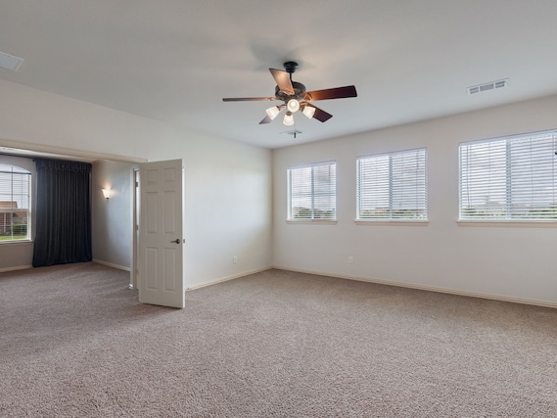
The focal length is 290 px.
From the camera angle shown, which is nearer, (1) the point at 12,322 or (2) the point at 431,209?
(1) the point at 12,322

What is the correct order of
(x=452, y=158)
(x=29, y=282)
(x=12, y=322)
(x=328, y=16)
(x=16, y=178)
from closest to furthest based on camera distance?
(x=328, y=16)
(x=12, y=322)
(x=452, y=158)
(x=29, y=282)
(x=16, y=178)

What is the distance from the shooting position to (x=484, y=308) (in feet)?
12.4

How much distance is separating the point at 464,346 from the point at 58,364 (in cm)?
376

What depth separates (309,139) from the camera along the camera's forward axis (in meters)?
5.84

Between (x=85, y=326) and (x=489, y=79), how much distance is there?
17.9ft

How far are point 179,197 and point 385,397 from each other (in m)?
3.37

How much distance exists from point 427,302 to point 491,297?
1.00m

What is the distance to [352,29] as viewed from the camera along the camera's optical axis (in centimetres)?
234

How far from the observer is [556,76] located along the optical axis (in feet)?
10.3

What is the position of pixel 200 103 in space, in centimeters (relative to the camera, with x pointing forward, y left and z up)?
(396, 104, 142)

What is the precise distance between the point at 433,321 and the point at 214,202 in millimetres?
3982

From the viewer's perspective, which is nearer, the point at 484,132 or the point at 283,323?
the point at 283,323

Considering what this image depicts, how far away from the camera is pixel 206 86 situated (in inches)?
136

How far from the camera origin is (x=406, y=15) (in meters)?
2.15

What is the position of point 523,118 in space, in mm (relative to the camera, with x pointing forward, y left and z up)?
(3895, -3397, 1248)

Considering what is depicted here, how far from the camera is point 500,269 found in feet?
13.4

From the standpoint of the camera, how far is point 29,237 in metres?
7.33

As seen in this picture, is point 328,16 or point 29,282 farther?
point 29,282

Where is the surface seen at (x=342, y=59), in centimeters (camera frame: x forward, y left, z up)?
(279, -62, 145)

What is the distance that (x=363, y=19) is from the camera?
7.24ft

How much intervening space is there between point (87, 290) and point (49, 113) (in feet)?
9.80

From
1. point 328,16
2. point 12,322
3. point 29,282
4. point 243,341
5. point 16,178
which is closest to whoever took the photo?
point 328,16
